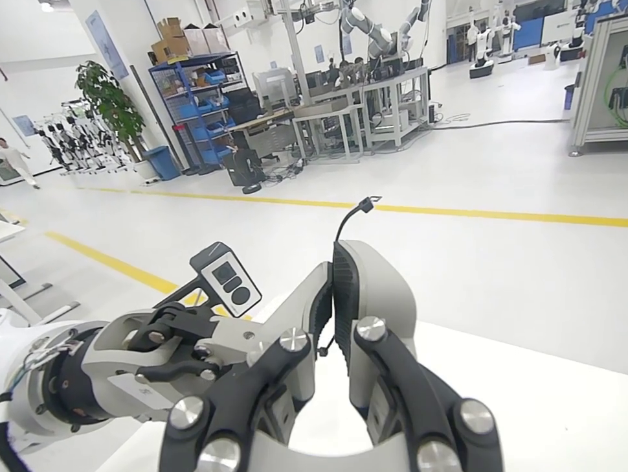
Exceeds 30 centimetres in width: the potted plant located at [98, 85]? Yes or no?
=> yes
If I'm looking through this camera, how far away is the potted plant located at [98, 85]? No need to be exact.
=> Roughly 421 centimetres.
